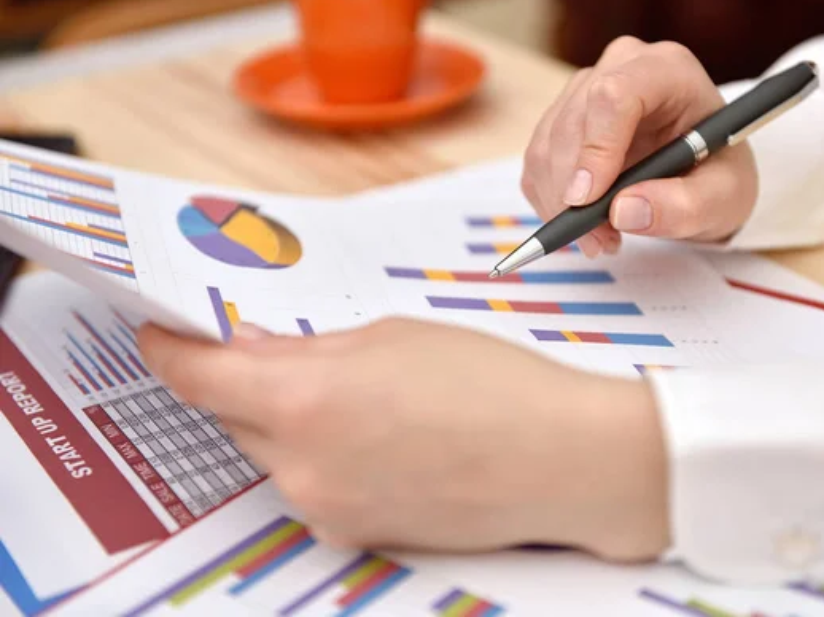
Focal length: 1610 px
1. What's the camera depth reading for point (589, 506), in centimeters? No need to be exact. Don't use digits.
Forty-six centimetres
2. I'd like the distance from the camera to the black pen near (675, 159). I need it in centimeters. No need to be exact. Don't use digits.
Fifty-seven centimetres
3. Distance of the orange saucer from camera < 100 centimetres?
Yes
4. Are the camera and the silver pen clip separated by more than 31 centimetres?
Yes
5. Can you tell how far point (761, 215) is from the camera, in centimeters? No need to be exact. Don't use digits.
Sixty-one centimetres
